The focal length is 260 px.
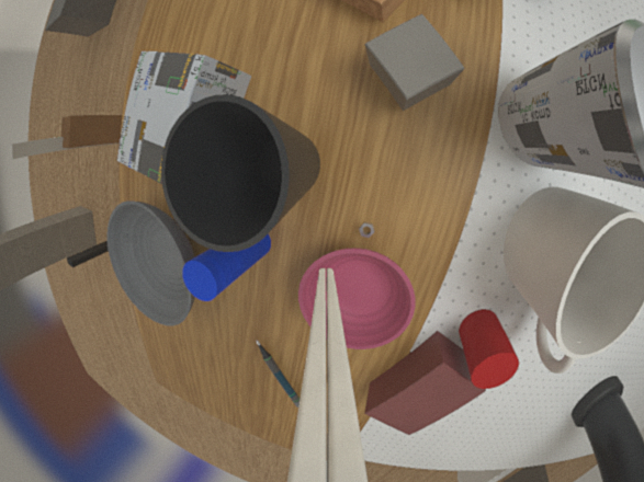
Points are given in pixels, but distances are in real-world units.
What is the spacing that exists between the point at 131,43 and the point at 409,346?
2.066 m

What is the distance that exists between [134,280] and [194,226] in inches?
7.78

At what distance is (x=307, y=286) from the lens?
0.621 ft

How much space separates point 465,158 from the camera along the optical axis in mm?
154

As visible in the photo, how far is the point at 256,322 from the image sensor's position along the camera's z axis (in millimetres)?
245

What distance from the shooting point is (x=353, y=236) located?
19.2 centimetres

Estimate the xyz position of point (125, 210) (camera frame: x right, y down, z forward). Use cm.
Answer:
(-19.2, -2.9, 20.6)

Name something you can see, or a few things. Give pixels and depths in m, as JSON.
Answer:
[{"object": "cup", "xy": [234, 171], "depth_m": 0.163}, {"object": "nut", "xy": [364, 233], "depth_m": 0.186}, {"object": "bowl", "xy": [363, 296], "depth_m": 0.201}, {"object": "cylinder", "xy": [221, 268], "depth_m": 0.147}, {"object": "cube", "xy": [413, 61], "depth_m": 0.111}, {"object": "mug", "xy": [555, 257], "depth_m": 0.099}]

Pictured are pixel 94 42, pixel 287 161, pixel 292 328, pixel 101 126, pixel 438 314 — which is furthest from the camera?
pixel 94 42

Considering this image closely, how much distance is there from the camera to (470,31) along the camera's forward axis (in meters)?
0.121

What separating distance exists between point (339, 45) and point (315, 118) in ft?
0.193

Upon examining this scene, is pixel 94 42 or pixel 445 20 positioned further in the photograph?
pixel 94 42

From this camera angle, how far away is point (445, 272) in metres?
0.183

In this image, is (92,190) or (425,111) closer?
(425,111)

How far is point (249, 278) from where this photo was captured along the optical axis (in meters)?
0.229

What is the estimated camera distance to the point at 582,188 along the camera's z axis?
132 mm

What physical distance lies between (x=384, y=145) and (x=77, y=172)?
256.8cm

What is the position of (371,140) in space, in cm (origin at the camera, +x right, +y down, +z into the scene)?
(3.4, -6.8, 16.7)
